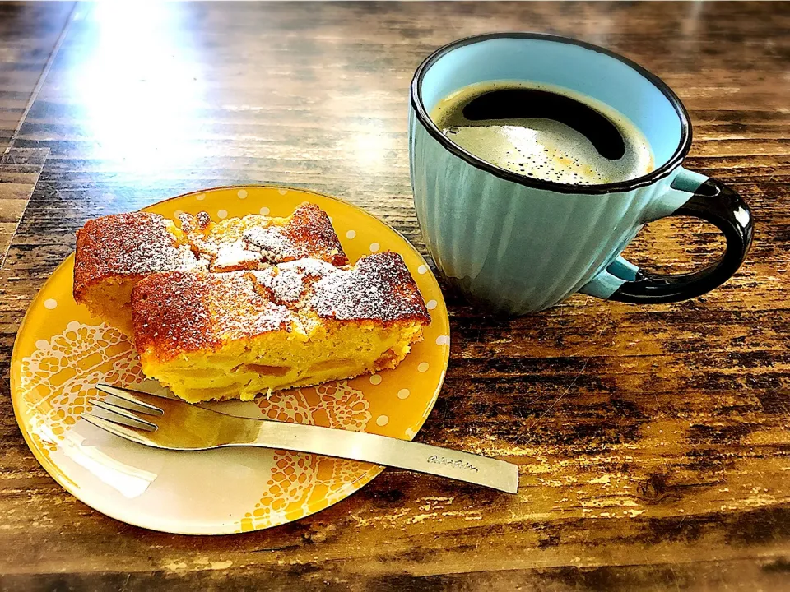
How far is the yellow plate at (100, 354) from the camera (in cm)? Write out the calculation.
Edges: (10, 360), (449, 360)
Real size ≈ 14.0 cm
Apparent size = 449 − 10 = 439 px
Focal length ≈ 650 px
Depth = focal length × real size ÷ apparent size = 650 × 14.0 ÷ 439 = 20.7 cm
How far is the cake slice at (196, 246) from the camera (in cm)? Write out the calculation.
Edges: (73, 297), (325, 211)
Real size ≈ 9.7 cm
Apparent size = √((325 − 73)² + (297 − 211)²) = 266 px
Depth = focal length × real size ÷ apparent size = 650 × 9.7 ÷ 266 = 23.7 cm
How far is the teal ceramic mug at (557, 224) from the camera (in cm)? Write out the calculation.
Edges: (414, 211), (752, 213)
Real size ≈ 11.5 cm
Apparent size = √((752 − 414)² + (213 − 211)²) = 338 px
Depth = focal length × real size ÷ apparent size = 650 × 11.5 ÷ 338 = 22.1 cm
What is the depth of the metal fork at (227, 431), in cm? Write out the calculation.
Edges: (92, 409), (517, 488)
Real size ≈ 13.6 cm
Apparent size = √((517 − 92)² + (488 − 409)²) = 432 px
Depth = focal length × real size ÷ apparent size = 650 × 13.6 ÷ 432 = 20.5 cm
